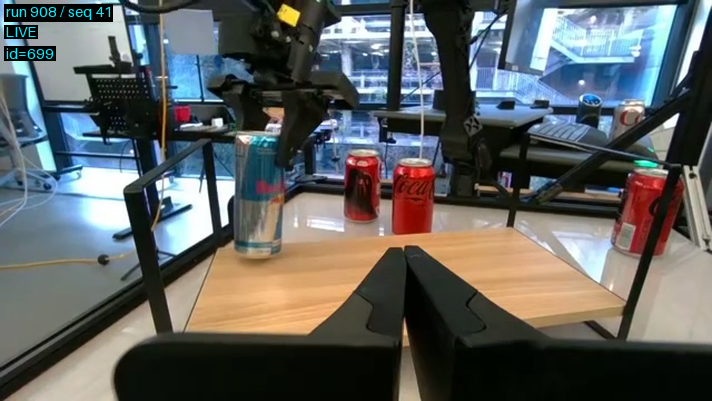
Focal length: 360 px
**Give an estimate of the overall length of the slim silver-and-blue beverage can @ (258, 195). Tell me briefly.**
Best guess, 5.3 in.

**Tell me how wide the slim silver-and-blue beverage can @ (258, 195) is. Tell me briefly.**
roughly 2.0 in

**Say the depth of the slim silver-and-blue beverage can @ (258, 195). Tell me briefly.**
I'd say 14.6 in.

